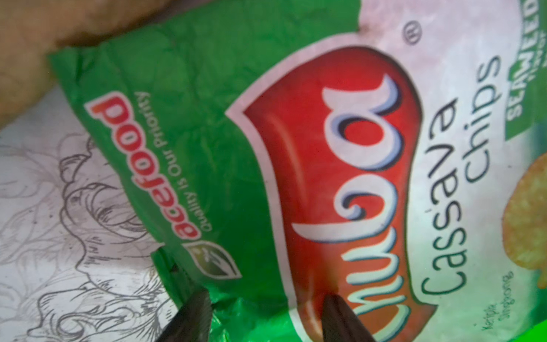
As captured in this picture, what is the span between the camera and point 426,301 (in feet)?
0.353

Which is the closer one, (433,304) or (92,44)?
(92,44)

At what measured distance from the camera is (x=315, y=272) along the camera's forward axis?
0.085 metres

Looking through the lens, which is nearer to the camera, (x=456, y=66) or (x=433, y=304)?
(x=456, y=66)

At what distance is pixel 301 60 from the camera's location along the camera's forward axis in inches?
2.41

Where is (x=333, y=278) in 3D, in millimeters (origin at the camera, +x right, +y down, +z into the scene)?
(20, 35, 87)

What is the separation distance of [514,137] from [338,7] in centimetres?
7.9

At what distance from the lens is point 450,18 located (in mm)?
68

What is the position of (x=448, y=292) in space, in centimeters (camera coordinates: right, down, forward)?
(7.4, 4.8, 10.9)

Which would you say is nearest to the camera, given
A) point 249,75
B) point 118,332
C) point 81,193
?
point 249,75

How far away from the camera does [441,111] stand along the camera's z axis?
7.4cm

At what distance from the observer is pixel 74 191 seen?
0.277ft

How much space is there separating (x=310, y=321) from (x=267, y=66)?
3.28 inches

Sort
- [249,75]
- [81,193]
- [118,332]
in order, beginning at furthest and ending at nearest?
1. [118,332]
2. [81,193]
3. [249,75]

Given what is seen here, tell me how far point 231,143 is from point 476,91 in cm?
7.5

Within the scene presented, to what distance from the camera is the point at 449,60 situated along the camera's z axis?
0.229ft

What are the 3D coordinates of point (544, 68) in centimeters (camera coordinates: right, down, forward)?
(8.7, -3.1, 8.2)

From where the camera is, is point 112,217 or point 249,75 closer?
point 249,75

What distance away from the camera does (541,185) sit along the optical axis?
4.03 inches

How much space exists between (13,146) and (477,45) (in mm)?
143

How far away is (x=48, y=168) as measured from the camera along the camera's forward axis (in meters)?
0.081

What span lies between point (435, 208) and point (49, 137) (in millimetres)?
131

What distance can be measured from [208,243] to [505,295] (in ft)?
0.450
